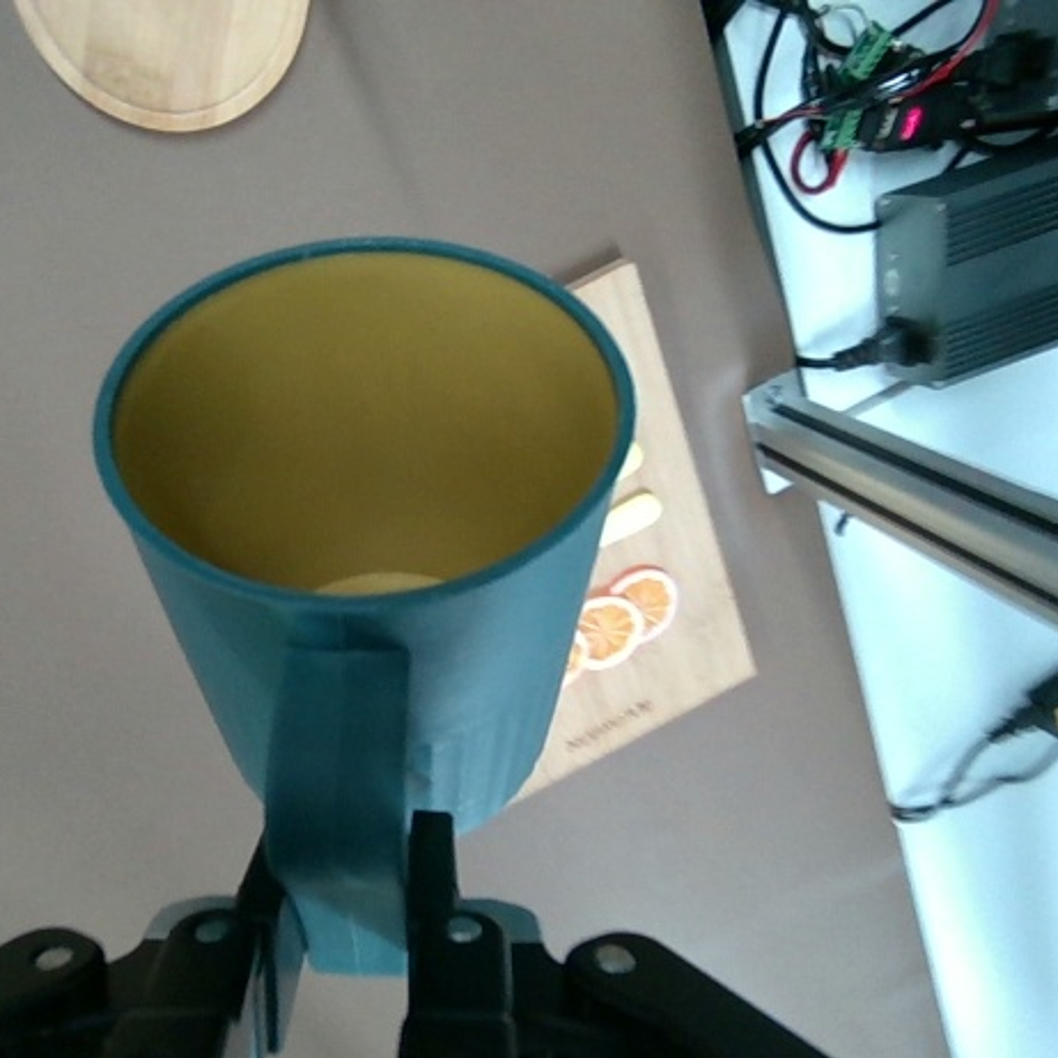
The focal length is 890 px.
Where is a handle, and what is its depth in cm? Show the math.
Position in the image: (338, 747)
Opposite edges: (264, 809), (404, 810)
Apparent size = sqrt((404 - 264)^2 + (810 - 809)^2) = 140 px
True size: about 1.8 cm
Depth = focal length * true size / apparent size = 890 * 1.8 / 140 = 11.4 cm
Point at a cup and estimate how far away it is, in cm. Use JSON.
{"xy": [363, 437], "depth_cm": 18.7}
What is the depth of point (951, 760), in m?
0.796
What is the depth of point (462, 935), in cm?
11.7
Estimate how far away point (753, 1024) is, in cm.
9.8
